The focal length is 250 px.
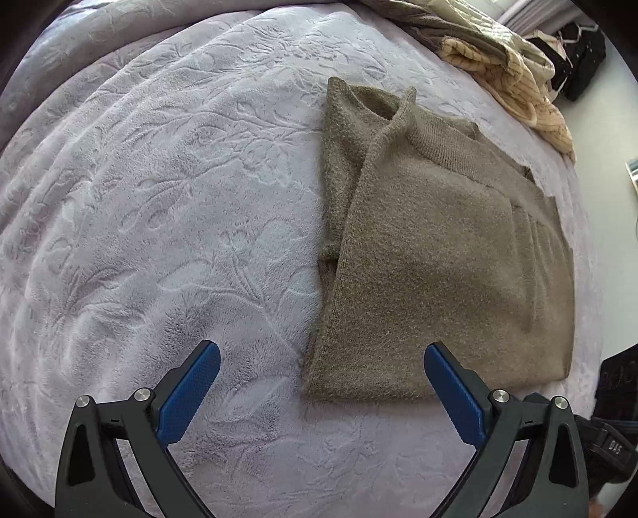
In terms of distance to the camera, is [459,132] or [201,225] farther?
[459,132]

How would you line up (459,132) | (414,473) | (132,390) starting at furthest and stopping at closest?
1. (459,132)
2. (414,473)
3. (132,390)

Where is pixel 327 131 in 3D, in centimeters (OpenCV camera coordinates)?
(0.6, -10.4, 16.5)

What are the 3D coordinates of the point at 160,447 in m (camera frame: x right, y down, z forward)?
(-0.041, 0.045, 0.041)

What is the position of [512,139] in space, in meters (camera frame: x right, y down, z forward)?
(0.312, -0.211, 0.264)

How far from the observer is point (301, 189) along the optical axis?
0.159 meters

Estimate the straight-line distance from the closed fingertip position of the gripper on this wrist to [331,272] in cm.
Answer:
4.1

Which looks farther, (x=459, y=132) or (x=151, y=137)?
(x=459, y=132)

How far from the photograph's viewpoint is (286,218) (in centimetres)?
15.2

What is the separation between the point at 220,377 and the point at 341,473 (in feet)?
0.329

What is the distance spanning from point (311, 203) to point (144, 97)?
0.177 m

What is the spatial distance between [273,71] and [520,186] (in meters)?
0.328

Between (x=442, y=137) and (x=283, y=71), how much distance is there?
170mm

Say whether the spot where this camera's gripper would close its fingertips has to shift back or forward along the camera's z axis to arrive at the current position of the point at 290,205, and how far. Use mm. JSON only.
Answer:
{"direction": "forward", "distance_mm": 24}

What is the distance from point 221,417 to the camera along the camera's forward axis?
0.369 ft

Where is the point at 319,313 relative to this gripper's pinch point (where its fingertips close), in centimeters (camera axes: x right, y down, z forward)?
(0.1, -1.0, 1.5)

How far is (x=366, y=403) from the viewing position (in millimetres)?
137

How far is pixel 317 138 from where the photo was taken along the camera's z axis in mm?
173

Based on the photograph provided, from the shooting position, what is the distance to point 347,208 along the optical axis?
0.154 meters

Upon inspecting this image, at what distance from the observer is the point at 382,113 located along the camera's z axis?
0.198 m

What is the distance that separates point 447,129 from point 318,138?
154mm

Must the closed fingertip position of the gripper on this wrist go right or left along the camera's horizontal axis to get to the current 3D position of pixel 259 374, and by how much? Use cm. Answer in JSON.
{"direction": "left", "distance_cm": 3.3}

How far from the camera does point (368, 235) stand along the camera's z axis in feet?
0.490

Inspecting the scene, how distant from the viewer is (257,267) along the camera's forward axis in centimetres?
14.1

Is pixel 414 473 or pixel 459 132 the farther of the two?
pixel 459 132

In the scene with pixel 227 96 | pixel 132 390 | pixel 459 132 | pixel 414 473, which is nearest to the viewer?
pixel 132 390

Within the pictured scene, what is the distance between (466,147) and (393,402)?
0.261 meters
